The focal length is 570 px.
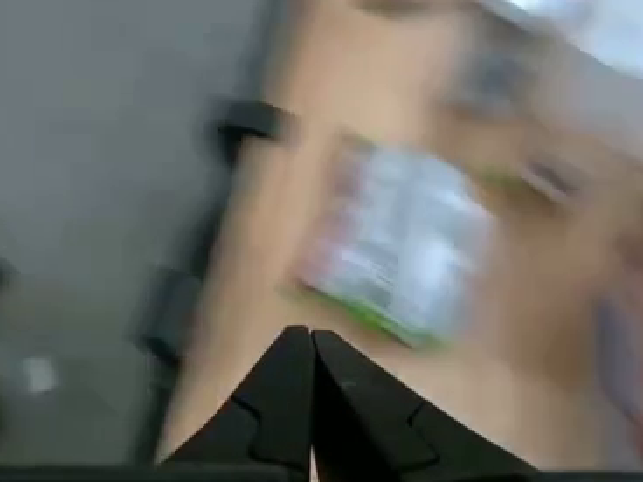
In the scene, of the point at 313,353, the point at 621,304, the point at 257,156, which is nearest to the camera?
the point at 313,353

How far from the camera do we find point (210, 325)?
36.4cm

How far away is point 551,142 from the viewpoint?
0.365 m

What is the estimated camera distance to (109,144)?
1.411 meters

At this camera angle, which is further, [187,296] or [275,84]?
[275,84]

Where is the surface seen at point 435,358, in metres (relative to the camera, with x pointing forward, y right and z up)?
(0.362, 0.070, -0.074)

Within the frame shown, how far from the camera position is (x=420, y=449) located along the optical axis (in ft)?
0.204

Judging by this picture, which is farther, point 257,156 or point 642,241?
point 257,156

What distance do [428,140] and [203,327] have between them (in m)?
0.214

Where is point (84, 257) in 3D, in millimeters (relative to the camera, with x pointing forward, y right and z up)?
(1275, -554, -39)

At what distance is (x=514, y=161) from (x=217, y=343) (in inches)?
9.57

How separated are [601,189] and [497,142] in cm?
7.8

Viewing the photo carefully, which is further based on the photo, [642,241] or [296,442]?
[642,241]

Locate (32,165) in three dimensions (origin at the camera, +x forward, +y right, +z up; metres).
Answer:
(1.380, -0.738, 0.195)

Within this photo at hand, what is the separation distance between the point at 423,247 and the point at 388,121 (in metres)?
0.134

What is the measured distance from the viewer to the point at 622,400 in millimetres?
266

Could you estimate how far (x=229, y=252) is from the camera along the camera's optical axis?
388 mm

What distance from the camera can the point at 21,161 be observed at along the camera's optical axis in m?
1.384

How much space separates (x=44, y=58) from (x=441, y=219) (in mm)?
1535

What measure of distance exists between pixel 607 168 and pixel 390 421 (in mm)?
413

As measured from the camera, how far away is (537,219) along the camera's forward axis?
0.407 meters

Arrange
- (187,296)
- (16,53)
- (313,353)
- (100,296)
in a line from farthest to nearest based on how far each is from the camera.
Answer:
(16,53)
(100,296)
(187,296)
(313,353)

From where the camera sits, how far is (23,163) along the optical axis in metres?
1.382
